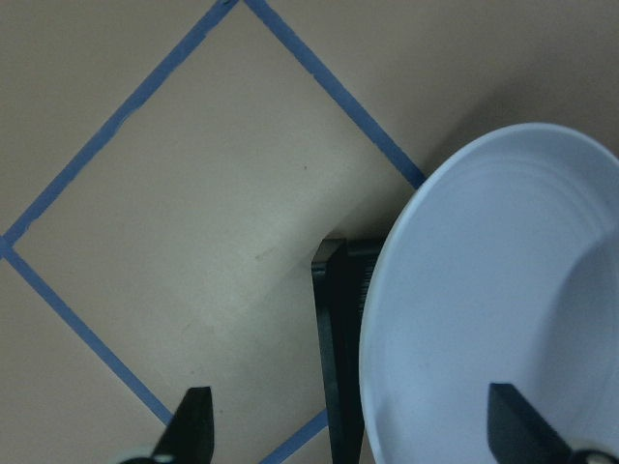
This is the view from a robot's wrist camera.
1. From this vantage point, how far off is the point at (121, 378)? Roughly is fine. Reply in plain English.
The point at (121, 378) has a depth from the camera of 314 mm.
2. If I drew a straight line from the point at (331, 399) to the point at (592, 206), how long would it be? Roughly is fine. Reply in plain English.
Measured in 3D, the distance from the point at (331, 399) to the point at (592, 206) is 164 mm.
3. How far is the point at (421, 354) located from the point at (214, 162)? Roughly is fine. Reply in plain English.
The point at (421, 354) and the point at (214, 162) sit about 171 mm from each other.
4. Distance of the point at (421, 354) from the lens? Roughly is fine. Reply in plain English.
Measured from the camera, the point at (421, 354) is 208 mm away.
